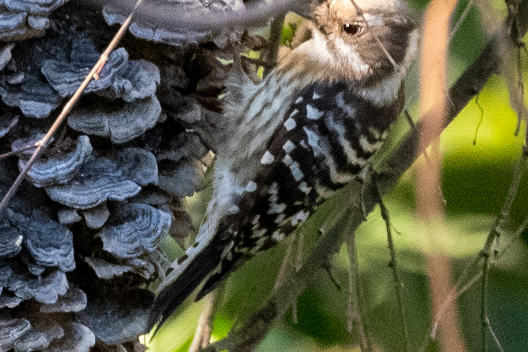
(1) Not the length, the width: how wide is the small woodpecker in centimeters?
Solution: 6
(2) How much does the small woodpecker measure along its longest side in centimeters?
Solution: 16
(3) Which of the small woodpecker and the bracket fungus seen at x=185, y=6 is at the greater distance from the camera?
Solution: small woodpecker
